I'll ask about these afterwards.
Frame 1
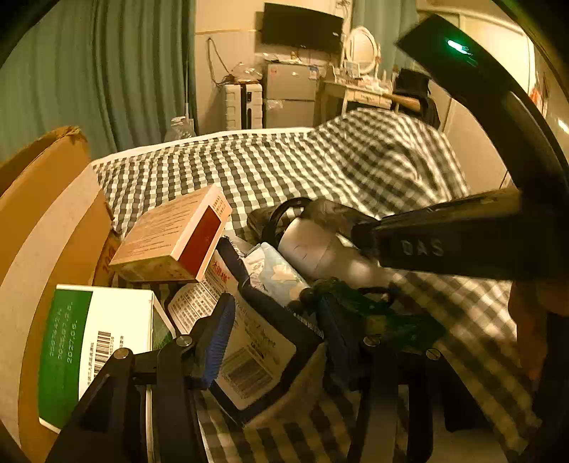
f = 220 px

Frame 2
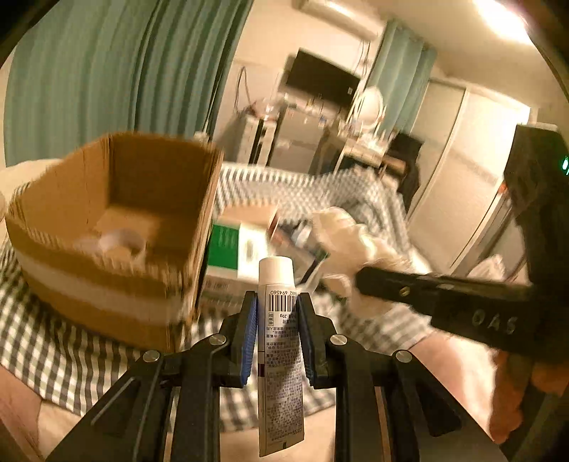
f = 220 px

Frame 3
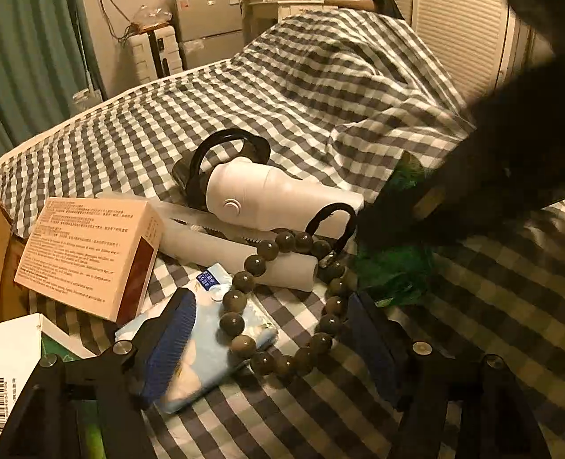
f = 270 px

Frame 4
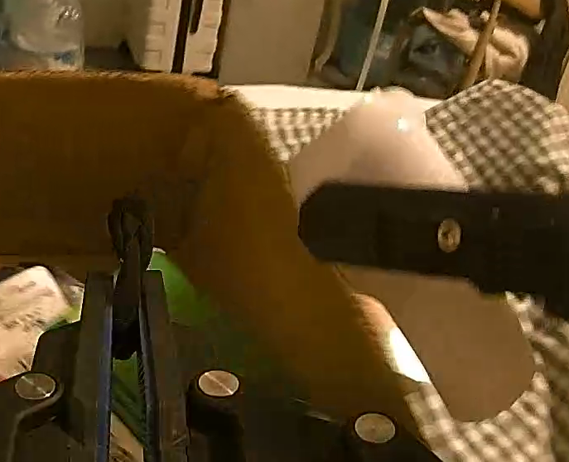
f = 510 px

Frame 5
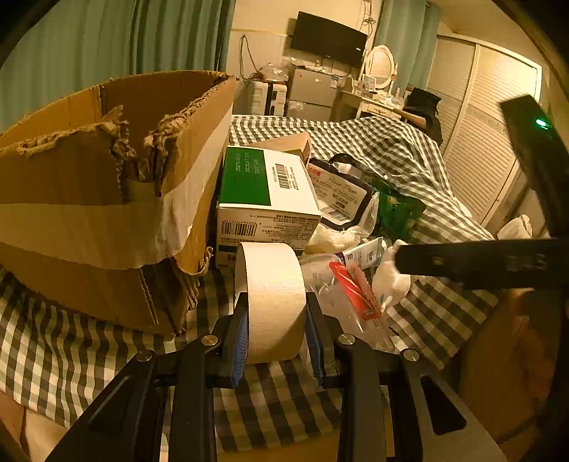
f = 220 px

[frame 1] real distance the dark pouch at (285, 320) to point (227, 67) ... 185.6 cm
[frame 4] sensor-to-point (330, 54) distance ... 192.1 cm
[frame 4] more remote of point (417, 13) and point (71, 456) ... point (417, 13)
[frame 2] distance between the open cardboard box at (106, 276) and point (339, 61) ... 232.5 cm
